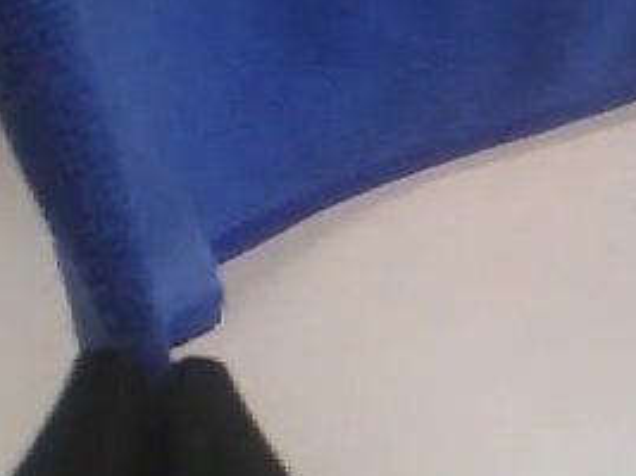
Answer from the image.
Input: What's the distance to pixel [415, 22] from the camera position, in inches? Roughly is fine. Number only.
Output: 11
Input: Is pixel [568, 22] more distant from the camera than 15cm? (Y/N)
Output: Y
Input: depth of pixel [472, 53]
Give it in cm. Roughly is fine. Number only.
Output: 30
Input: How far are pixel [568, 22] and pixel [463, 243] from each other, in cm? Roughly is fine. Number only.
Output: 6
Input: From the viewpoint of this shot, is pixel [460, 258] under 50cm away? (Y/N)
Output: Y
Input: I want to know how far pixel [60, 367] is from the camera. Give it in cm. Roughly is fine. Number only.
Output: 26
